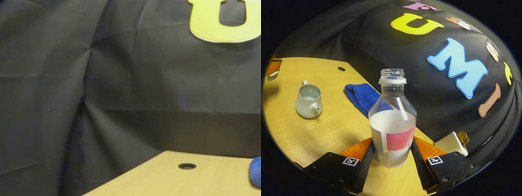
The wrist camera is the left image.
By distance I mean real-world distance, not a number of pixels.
[request] Could you work out the distance between pixel <139, 40> and pixel <164, 118>?
[reply] 39.6 centimeters
[request] is pixel <213, 175> behind pixel <139, 40> depth-wise
[reply] Nope
[request] Depth of pixel <92, 145> from the viewer?
[reply] 86.6 centimeters
[request] Distance of pixel <113, 187> from the lens?
[reply] 39.9 centimeters
[request] Give me the range from the camera to pixel <223, 21>.
[reply] 61.7 centimeters
[request] Need to know if pixel <164, 118> is further from the camera than pixel <235, 54>.
[reply] Yep
[request] Estimate the true distance between pixel <113, 187> and pixel <223, 21>.
[reply] 74.4 centimeters
